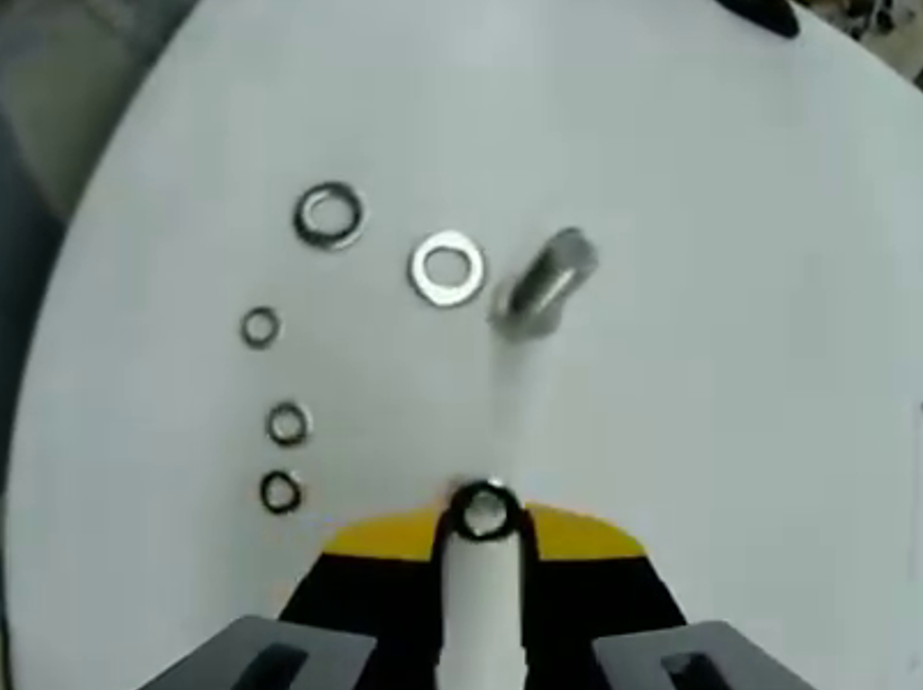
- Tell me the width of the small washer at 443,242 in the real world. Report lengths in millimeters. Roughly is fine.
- 34 mm.
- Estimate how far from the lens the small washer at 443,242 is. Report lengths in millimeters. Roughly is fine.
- 227 mm.
